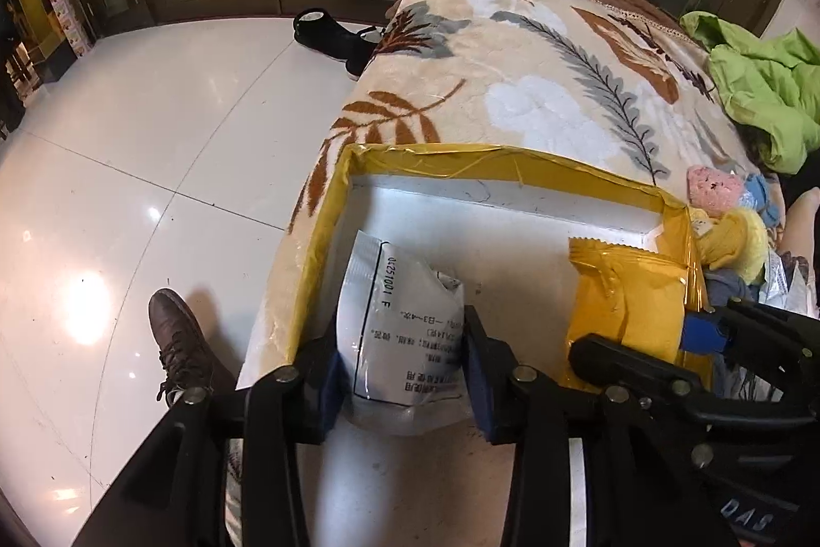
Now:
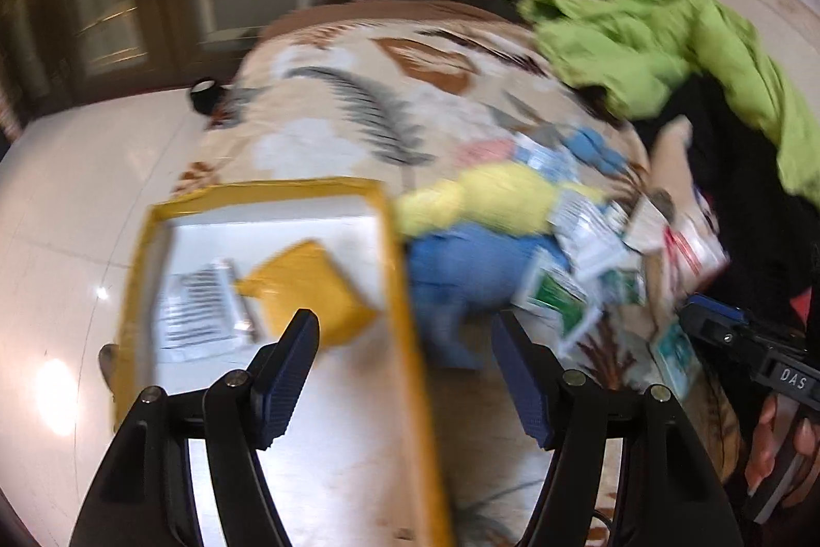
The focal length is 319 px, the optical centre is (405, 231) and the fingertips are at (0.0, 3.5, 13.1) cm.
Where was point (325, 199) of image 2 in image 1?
[614, 205]
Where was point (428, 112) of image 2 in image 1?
[654, 115]
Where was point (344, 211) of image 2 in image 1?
[626, 225]
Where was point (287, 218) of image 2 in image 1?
[565, 215]
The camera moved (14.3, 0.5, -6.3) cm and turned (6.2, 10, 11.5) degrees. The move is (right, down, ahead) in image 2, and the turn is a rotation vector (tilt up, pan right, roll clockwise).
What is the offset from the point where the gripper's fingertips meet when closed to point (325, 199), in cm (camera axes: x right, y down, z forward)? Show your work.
Same point in image 1: (614, 205)
Lens distortion: too large to triangulate
Depth ≈ 21.9 cm
Right of the camera ≈ -5.7 cm
Down from the camera ≈ -2.2 cm
Offset = (right, down, depth) - fingertips = (-5.7, -2.2, 21.9) - (0.0, 3.5, 13.1) = (-5.7, -5.7, 8.8) cm
Is that point where the fingertips would close? no
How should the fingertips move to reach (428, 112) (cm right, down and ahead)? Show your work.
Same point in image 1: (654, 115)
Lens distortion: too large to triangulate
Depth ≈ 32.7 cm
Right of the camera ≈ 2.5 cm
Down from the camera ≈ -12.8 cm
Offset = (right, down, depth) - fingertips = (2.5, -12.8, 32.7) - (0.0, 3.5, 13.1) = (2.5, -16.3, 19.6) cm
Is that point where the fingertips would close? no
